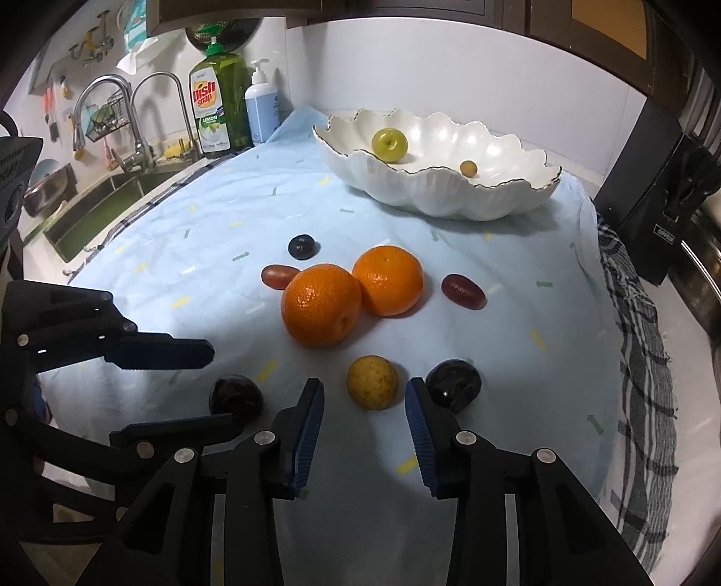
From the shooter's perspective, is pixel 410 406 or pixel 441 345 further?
pixel 441 345

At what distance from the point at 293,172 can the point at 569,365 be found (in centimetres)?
35.9

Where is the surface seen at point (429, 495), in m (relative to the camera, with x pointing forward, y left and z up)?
(0.104, -0.030, -0.085)

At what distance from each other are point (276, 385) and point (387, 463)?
7.1 cm

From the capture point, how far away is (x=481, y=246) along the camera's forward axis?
8.64 inches

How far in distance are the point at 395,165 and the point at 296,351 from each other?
0.282 metres

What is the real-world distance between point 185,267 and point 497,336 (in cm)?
25.1

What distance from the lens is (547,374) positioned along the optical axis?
0.138 metres

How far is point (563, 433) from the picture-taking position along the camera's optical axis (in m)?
0.113

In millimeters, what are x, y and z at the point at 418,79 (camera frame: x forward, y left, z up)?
(322, -86, 366)

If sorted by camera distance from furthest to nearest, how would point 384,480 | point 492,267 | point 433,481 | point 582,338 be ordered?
point 492,267 > point 582,338 > point 384,480 > point 433,481

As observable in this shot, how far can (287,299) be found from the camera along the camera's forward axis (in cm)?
14.2

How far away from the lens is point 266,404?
0.438 feet

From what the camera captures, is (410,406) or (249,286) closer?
(410,406)

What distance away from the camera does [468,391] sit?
122 millimetres

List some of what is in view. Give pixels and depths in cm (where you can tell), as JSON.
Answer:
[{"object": "yellow fruit", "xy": [372, 382], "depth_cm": 12.4}, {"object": "white scalloped bowl", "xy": [450, 198], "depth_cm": 19.5}, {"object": "black knife block", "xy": [663, 203]}, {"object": "dark plum", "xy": [235, 397], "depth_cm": 11.9}, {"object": "small brown fruit", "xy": [467, 167], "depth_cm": 30.2}, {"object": "small dark blue fruit", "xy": [303, 247], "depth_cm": 20.7}]

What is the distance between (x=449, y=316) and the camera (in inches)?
6.75

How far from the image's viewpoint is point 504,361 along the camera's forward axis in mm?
148
